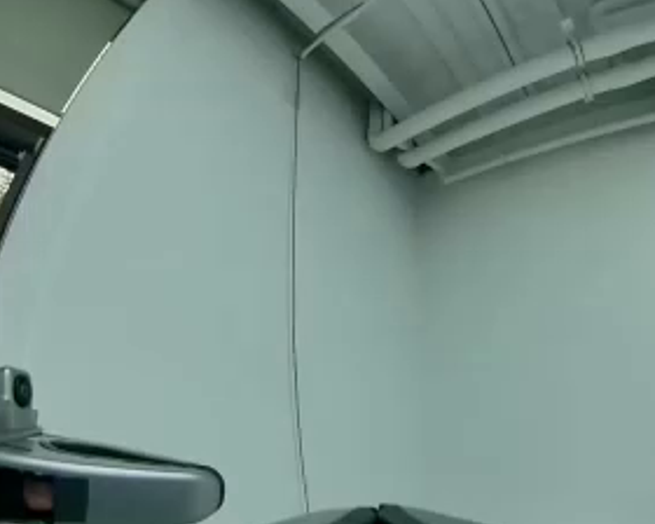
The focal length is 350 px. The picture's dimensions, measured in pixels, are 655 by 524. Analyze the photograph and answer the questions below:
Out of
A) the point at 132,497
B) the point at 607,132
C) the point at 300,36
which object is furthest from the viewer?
the point at 300,36

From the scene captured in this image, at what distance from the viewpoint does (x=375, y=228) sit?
156.7 centimetres

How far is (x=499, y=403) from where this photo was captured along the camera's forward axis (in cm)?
122.6

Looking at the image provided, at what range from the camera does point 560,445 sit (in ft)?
3.246

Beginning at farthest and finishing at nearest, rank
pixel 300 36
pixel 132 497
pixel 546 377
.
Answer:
pixel 300 36, pixel 546 377, pixel 132 497

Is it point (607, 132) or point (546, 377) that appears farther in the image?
point (607, 132)

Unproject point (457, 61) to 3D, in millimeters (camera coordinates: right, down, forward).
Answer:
(602, -1017, 1620)

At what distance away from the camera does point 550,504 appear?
913 millimetres

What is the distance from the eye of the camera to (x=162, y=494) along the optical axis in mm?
132

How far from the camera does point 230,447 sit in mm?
808

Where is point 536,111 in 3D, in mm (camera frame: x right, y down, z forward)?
(853, -680, 1326)

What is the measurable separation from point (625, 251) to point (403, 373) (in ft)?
3.440

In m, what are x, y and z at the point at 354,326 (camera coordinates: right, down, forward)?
(0.097, 0.236, 1.289)

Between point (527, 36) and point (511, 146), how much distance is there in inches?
21.16

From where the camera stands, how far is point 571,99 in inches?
48.08

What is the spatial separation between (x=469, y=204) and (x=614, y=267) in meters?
0.790

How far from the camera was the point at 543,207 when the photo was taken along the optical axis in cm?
143.1

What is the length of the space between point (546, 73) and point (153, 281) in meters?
1.489

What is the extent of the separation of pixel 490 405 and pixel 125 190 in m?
1.441

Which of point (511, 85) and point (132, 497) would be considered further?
point (511, 85)

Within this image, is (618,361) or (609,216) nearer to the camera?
(618,361)

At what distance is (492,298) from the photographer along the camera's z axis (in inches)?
56.70

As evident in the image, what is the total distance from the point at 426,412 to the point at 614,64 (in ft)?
5.680
